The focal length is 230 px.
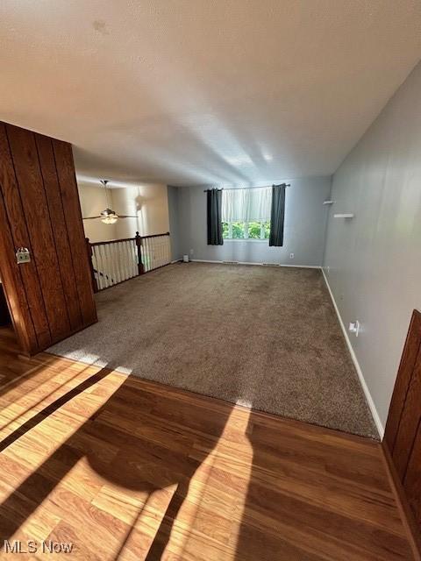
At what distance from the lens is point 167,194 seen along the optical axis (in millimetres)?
6352

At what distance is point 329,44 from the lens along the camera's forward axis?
1.18 meters

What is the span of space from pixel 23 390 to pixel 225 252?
5486 millimetres

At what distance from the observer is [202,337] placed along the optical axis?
102 inches

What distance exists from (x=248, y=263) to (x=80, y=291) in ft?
15.1

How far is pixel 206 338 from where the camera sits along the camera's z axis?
8.46 feet

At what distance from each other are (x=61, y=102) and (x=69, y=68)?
0.49 meters

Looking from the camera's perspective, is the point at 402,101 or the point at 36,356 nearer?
the point at 402,101

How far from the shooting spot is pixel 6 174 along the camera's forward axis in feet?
6.55

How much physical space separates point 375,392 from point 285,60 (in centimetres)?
219

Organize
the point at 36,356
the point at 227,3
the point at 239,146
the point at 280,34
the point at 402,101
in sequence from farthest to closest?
1. the point at 239,146
2. the point at 36,356
3. the point at 402,101
4. the point at 280,34
5. the point at 227,3

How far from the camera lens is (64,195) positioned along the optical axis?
251 centimetres

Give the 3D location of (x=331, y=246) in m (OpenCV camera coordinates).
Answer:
(2.32, -0.65, 4.36)

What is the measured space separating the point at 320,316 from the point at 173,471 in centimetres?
256

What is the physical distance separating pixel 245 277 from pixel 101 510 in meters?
4.42

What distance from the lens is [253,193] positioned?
6.04 m

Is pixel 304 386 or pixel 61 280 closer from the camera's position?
pixel 304 386

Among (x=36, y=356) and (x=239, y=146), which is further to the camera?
(x=239, y=146)

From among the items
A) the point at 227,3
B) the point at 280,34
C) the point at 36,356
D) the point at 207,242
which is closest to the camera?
the point at 227,3

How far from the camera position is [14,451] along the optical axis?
136cm

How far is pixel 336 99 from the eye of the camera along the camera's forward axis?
1.76 meters

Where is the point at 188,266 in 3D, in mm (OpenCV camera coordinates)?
(-620, -377, 6289)

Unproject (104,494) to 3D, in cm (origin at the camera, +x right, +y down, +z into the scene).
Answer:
(-53, 108, 115)
